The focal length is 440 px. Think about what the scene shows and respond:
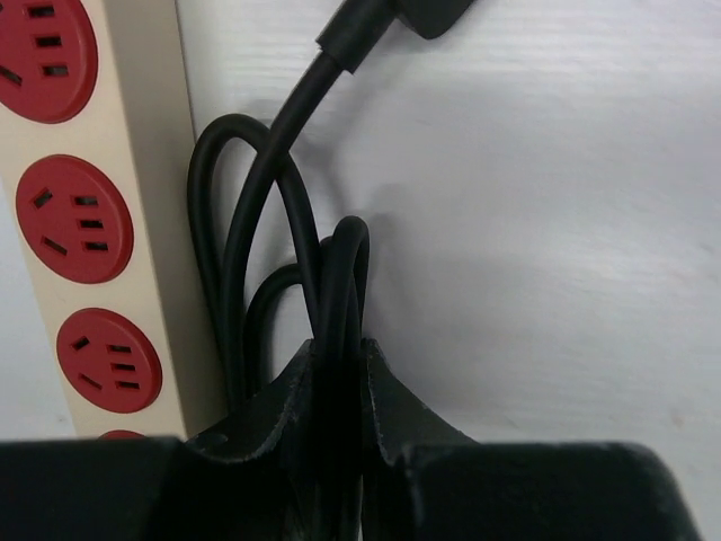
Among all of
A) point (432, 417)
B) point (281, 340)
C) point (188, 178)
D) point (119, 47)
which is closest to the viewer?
point (432, 417)

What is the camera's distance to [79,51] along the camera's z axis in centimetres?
10.3

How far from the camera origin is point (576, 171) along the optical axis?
0.396 feet

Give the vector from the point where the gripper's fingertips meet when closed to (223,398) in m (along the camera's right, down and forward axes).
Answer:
(-0.043, 0.020, 0.008)

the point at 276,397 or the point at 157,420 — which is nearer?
the point at 276,397

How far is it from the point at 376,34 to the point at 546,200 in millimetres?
65

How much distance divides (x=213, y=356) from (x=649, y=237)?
0.140 m

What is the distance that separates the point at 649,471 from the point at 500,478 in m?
0.011

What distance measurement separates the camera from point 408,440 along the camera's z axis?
0.073 m

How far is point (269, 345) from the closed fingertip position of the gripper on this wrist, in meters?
0.027

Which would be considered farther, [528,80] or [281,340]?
[281,340]

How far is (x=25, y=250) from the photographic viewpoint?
0.420 feet

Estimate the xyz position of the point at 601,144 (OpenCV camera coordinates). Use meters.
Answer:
(0.063, -0.035, 0.117)

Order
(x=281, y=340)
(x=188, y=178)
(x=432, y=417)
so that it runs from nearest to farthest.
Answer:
1. (x=432, y=417)
2. (x=188, y=178)
3. (x=281, y=340)

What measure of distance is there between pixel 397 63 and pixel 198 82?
6.2 cm

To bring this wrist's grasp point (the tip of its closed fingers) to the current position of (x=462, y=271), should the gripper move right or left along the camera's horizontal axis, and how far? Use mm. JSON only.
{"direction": "right", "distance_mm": 37}

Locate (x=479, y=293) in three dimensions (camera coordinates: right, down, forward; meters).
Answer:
(0.035, 0.006, 0.137)

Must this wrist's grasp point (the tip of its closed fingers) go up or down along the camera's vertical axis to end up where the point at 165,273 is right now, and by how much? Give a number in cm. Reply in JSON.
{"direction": "up", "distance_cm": 2.5}

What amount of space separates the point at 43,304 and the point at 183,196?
0.056 metres

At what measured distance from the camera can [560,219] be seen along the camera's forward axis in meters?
0.125

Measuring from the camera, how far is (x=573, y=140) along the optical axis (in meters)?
0.118

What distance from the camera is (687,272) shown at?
0.123 metres

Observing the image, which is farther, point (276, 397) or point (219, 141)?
point (219, 141)

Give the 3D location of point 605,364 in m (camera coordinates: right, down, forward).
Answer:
(0.074, 0.028, 0.136)

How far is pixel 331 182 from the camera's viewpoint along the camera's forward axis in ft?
0.445

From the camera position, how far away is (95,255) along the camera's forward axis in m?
0.121
